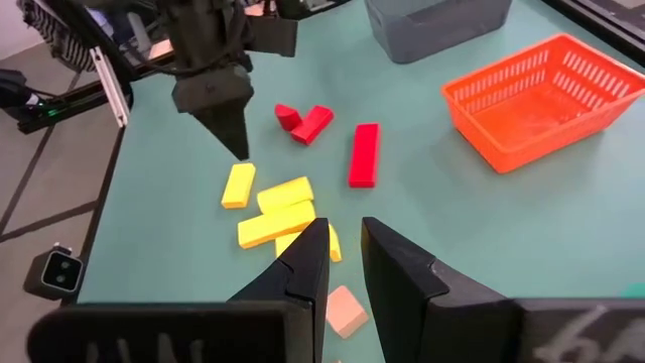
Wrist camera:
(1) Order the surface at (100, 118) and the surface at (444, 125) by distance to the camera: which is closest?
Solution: The nearer one is the surface at (444, 125).
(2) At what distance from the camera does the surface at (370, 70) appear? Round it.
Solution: 50 cm, roughly.
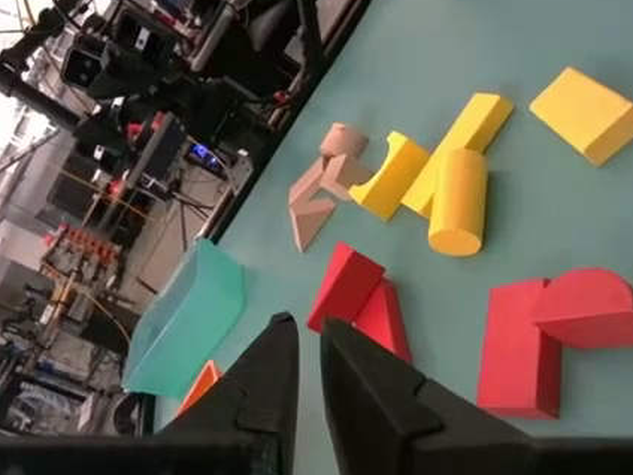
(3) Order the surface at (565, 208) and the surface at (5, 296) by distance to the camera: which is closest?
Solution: The nearer one is the surface at (565, 208).
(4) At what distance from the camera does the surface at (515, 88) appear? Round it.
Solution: 28 cm, roughly.
